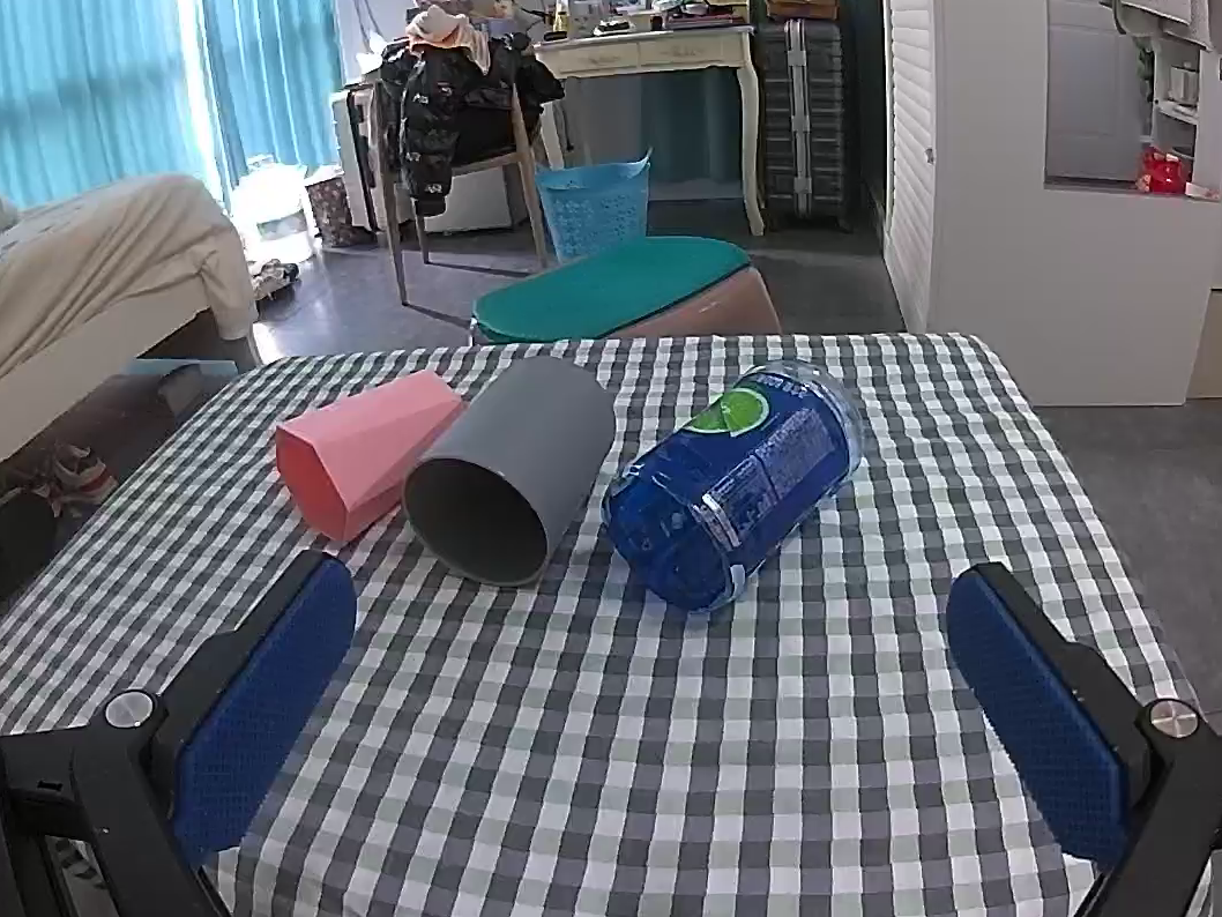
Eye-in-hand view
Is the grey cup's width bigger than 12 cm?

no

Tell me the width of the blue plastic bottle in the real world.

6.2 cm

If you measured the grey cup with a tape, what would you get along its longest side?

11.7 cm

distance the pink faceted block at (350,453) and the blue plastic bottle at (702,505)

18.1 cm

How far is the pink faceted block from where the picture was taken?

32.7 cm

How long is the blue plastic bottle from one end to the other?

12.4 cm

